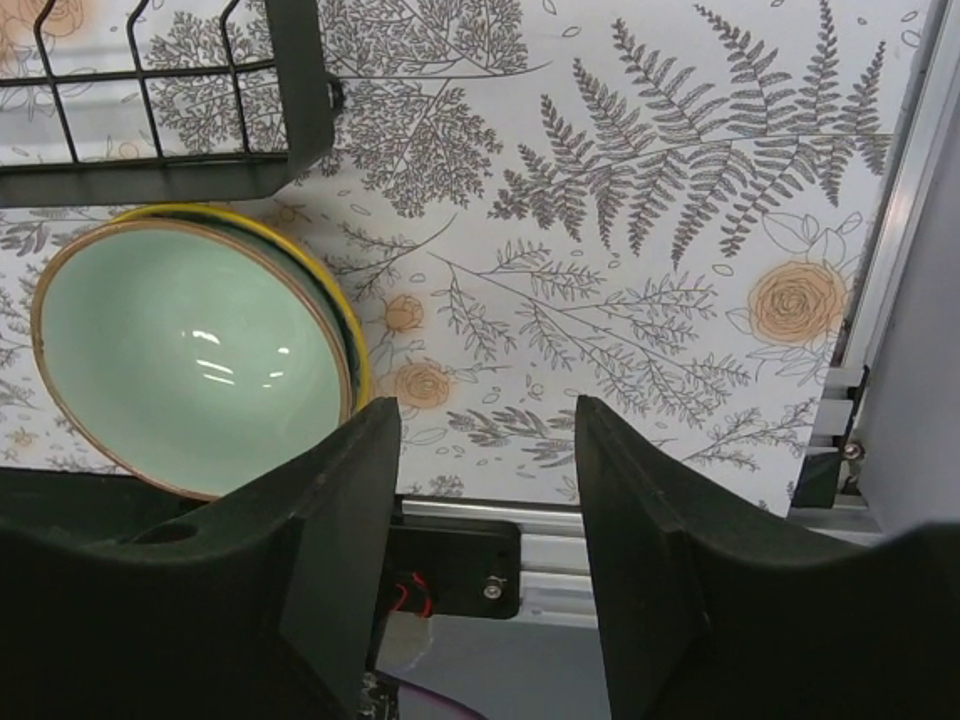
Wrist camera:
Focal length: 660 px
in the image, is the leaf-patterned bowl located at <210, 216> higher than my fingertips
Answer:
yes
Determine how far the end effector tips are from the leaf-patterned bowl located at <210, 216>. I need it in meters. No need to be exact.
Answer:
~0.14m
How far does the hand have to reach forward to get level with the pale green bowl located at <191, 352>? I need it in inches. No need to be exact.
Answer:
~3in
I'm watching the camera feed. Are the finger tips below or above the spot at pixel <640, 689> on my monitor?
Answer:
above
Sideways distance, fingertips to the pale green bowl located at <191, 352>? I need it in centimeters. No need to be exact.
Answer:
12cm left
